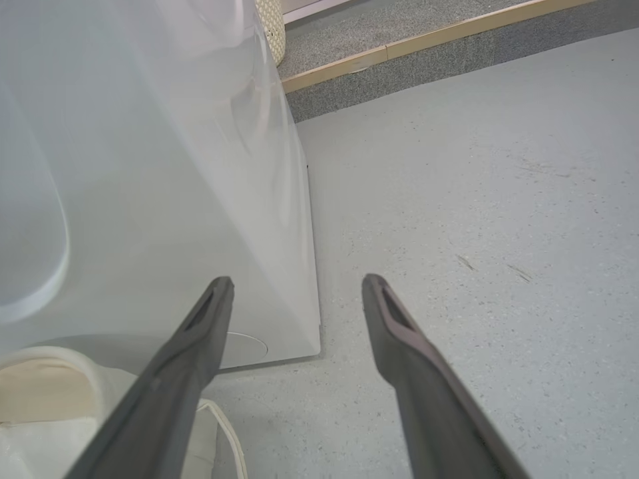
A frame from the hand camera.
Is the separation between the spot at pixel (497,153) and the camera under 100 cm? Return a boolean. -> True
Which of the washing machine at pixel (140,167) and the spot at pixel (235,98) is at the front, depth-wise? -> The washing machine at pixel (140,167).
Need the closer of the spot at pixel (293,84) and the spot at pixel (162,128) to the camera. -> The spot at pixel (162,128).
